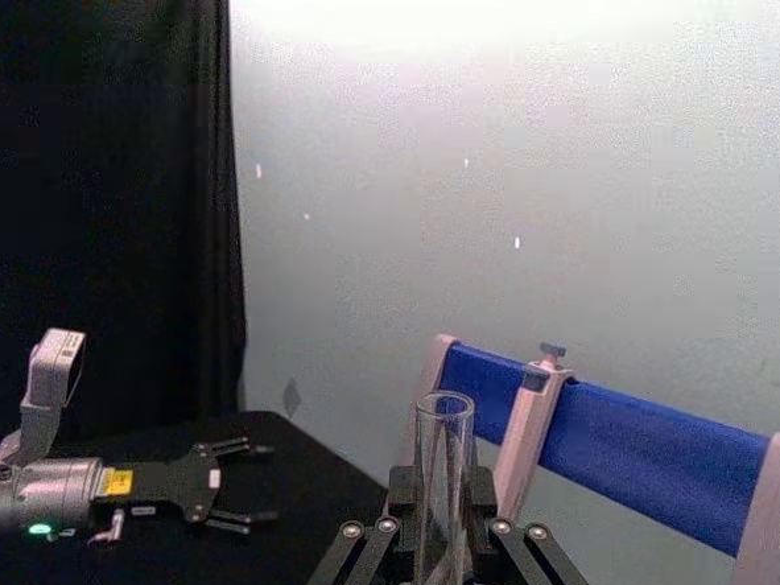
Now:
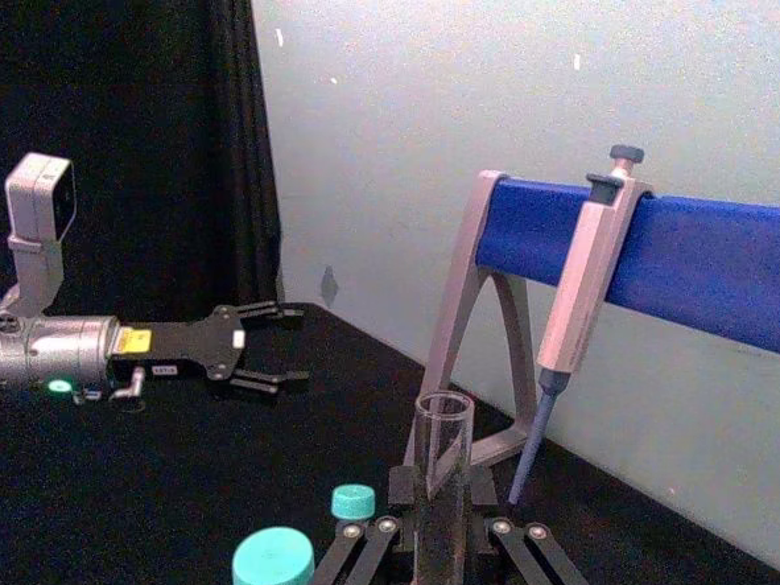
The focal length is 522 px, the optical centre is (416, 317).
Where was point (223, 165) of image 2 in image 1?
[194, 280]
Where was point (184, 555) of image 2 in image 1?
out of view
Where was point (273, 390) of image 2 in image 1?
[246, 530]
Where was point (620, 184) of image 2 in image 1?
[547, 376]
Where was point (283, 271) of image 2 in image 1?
[245, 379]
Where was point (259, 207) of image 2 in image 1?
[225, 320]
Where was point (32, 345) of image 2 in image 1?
[20, 491]
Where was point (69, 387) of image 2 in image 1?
[48, 529]
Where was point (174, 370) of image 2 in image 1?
[152, 510]
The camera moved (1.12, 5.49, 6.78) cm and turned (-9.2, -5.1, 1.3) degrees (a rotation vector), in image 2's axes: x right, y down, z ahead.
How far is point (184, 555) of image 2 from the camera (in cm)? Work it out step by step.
Same point in image 1: out of view, so can't triangulate
Estimated depth ~ 37.9 cm
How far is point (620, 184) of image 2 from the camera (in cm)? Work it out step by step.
Same point in image 1: (547, 376)
Lens distortion: small
With the camera's turn undone = (547, 376) rotated by (9.2, 5.1, -1.3) degrees = (597, 289)
Parallax in y = 289 - 184 = 105 px
Pixels from centre = 289 - 317 = -28 px
Depth = (focal length * move down - pixels from centre * move ahead) / parallax = (522 * 5.49 - (-28) * 6.78) / 105 = (2865.78 - (-189.84)) / 105 = 3055.62 / 105 = 29.1 cm
